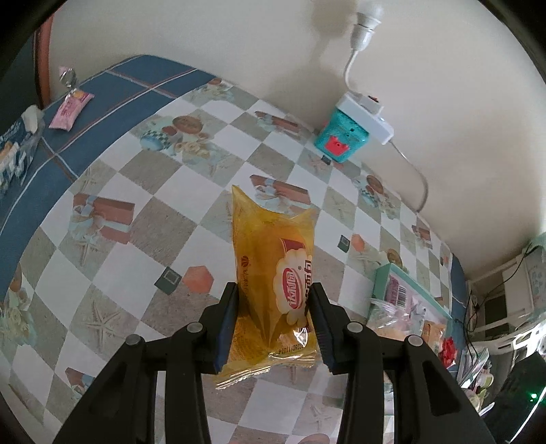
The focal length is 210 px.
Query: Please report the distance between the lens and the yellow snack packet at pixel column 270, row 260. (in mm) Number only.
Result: 101
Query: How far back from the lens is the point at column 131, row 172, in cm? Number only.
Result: 21.5
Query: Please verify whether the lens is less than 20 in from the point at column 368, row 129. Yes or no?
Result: yes
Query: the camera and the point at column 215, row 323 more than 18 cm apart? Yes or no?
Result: no
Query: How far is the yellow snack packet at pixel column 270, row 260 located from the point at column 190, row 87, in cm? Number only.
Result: 41.2
